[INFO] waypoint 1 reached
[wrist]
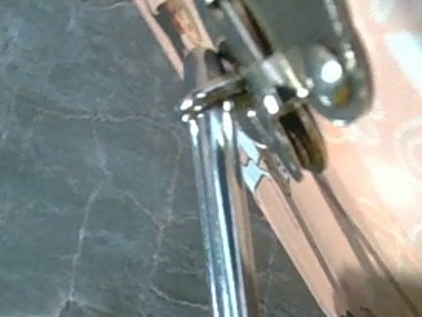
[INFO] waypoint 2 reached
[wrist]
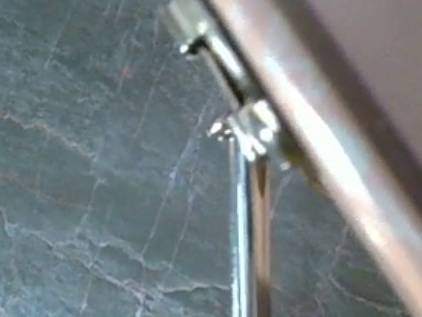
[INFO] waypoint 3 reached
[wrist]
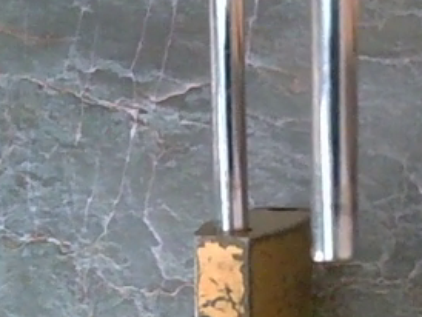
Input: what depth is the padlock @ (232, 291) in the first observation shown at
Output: 7.4 cm
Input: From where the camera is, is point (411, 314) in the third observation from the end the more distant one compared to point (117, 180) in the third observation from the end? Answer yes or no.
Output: no
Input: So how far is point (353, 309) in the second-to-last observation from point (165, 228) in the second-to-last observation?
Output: 4.1 cm
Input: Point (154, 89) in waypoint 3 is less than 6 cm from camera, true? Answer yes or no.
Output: no
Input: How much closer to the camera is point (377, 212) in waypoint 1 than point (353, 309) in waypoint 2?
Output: 4.9 cm
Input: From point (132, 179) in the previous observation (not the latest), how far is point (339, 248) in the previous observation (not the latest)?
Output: 4.5 cm
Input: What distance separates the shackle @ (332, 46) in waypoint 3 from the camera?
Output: 5.7 cm
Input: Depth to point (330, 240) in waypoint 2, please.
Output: 11.2 cm
